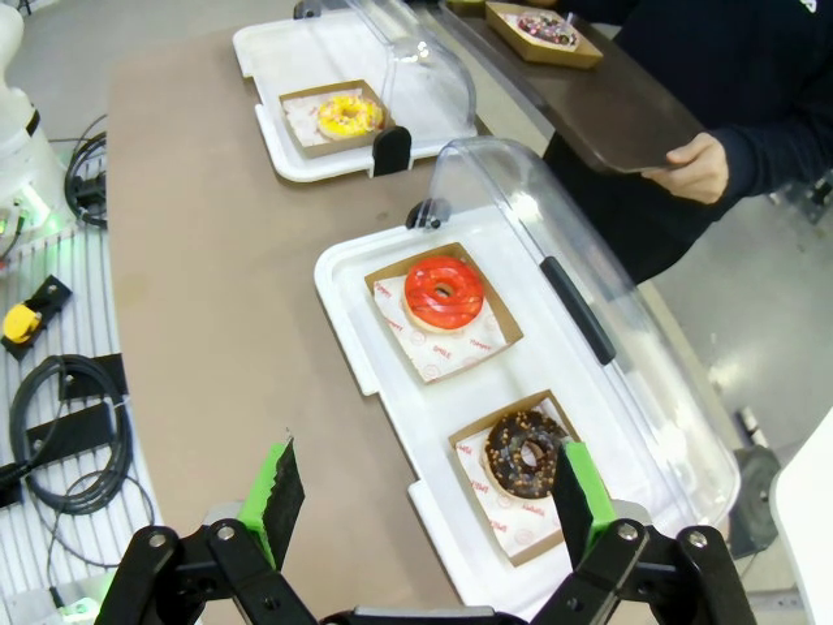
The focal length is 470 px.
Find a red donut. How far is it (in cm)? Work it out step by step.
Location: (444, 289)
Edges: (405, 294), (483, 294)
Span in the image = 483 − 405 = 78 px
Actual span ≈ 8.7 cm
Distance = focal length × actual span / span in the image = 470 × 8.7 / 78 = 52.4 cm
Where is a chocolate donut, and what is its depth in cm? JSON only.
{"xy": [518, 430], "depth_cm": 45.6}
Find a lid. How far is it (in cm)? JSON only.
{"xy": [487, 172], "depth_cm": 41.1}
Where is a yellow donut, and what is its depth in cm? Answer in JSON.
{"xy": [345, 116], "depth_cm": 63.9}
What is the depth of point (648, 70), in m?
0.591
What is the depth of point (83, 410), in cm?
53.6
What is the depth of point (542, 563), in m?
0.425
